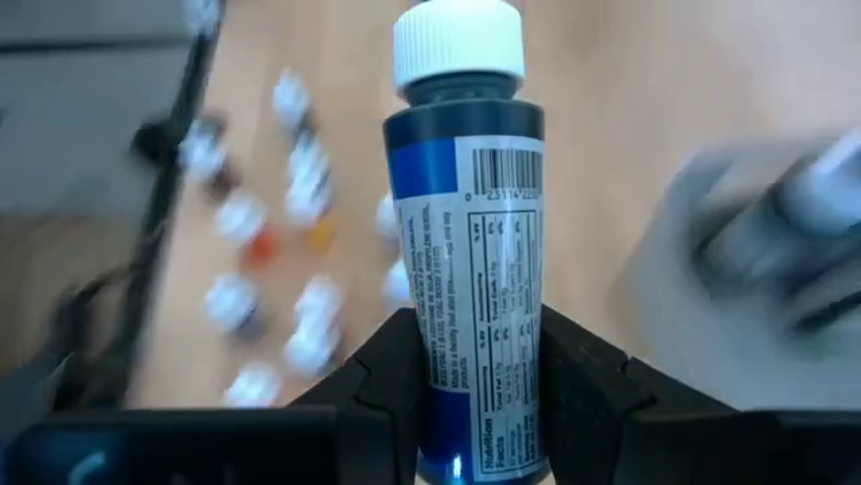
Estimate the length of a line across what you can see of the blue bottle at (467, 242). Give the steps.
True span ≈ 2.7 cm
Edge pixels: (399, 243), (541, 241)
Apparent span = sqrt((541 - 399)^2 + (243 - 241)^2) = 142 px
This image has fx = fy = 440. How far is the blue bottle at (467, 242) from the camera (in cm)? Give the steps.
Distance = focal length * true span / apparent span = 440 * 2.7 / 142 = 8.4 cm
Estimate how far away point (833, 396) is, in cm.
21.3
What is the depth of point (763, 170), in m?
0.282
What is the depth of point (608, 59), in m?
0.334
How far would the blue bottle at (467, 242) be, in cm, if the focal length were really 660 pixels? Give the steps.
Distance = focal length * true span / apparent span = 660 * 2.7 / 142 = 12.5 cm
